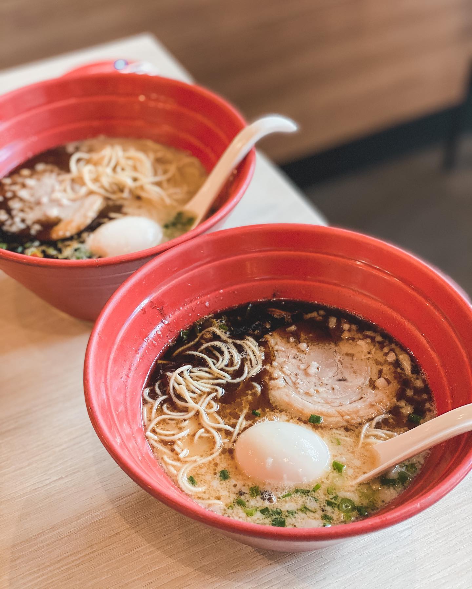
Q1. What's the distance to the soft-boiled egg at (x=281, y=453) from the camera position?
A1. 0.464 metres.

Q2. Compared with the white plastic spoon at (x=233, y=161), is the surface at (x=144, y=129) closer to the camera?
A2. No.

Q3. What distance separates the pork chashu slice at (x=330, y=379) from the camera?
A3. 0.511 metres.

Q4. Seen from the camera, which is farther off, the surface at (x=455, y=314) or the surface at (x=65, y=387)?
A4. The surface at (x=65, y=387).

Q5. What's the camera's distance to the surface at (x=433, y=312)?
A5. 0.490 metres.

